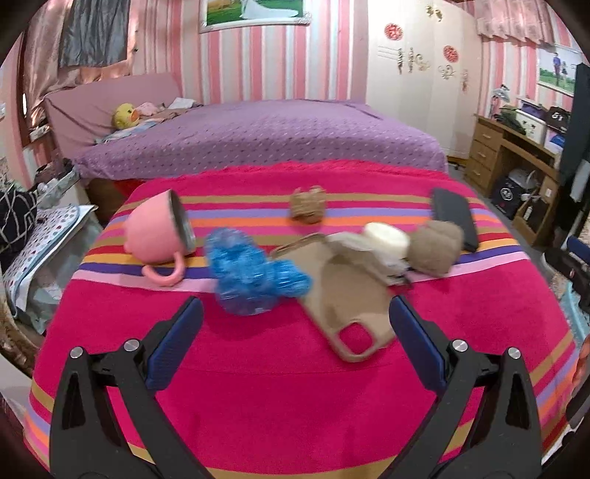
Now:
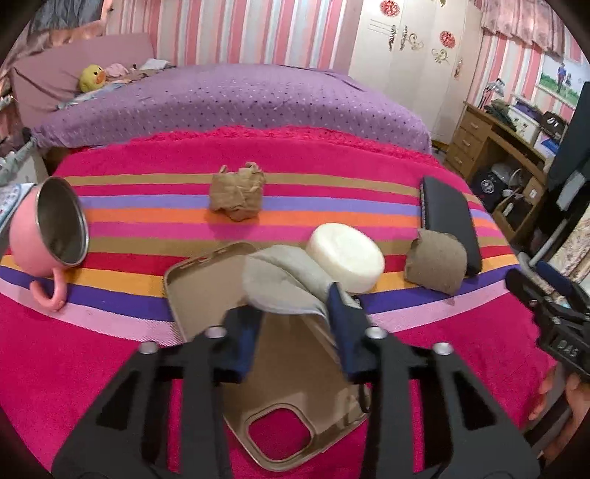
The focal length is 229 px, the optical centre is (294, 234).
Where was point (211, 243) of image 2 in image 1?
[294, 236]
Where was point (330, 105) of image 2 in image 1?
[354, 136]
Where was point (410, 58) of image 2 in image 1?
[419, 79]
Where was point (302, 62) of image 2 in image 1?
[321, 95]
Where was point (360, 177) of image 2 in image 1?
[386, 193]
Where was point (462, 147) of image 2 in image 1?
[479, 159]
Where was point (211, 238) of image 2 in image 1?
[294, 234]
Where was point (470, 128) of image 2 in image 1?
[483, 139]
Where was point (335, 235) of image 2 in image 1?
[378, 227]
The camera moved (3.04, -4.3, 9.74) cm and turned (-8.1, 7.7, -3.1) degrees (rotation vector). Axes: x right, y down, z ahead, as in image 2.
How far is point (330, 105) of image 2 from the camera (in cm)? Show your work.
Match in image 1: (354, 136)
Lens distortion: too large to triangulate
Depth ≈ 74.2 cm
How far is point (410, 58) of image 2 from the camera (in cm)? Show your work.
Match in image 1: (419, 79)
Lens distortion: too large to triangulate
Depth ≈ 153.3 cm
